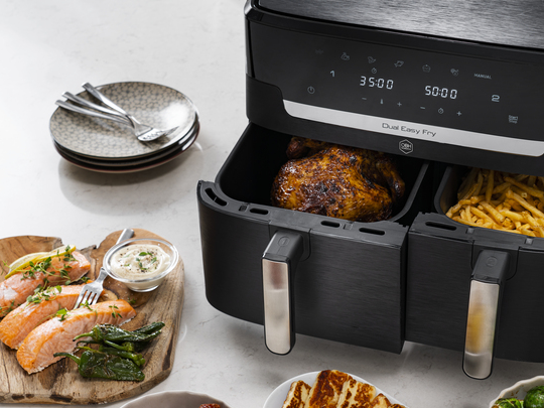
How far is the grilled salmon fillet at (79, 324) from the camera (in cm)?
116.5
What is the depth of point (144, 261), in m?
1.22
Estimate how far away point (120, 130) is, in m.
1.46
